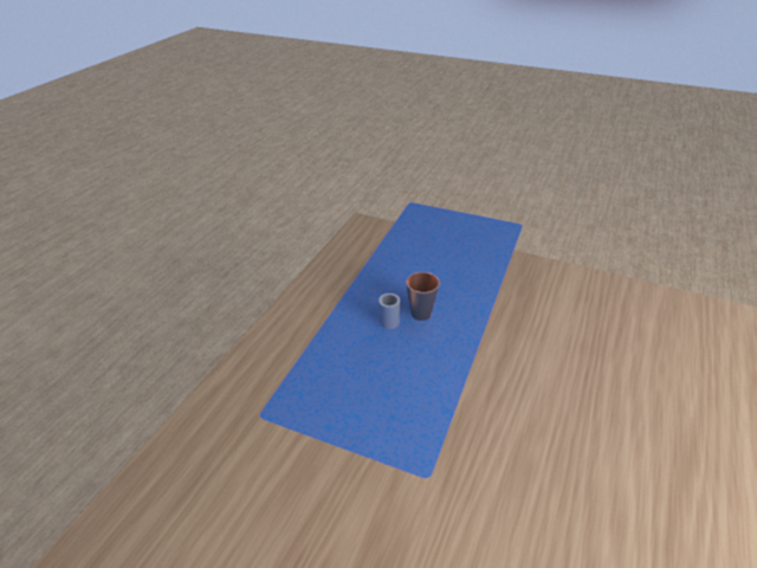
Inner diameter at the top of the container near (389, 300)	3cm
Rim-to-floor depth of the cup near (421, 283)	7cm
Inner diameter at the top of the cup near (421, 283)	5cm
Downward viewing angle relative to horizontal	40°
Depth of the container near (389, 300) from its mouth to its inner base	5cm
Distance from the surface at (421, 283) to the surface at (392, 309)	8cm
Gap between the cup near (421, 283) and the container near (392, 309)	2cm
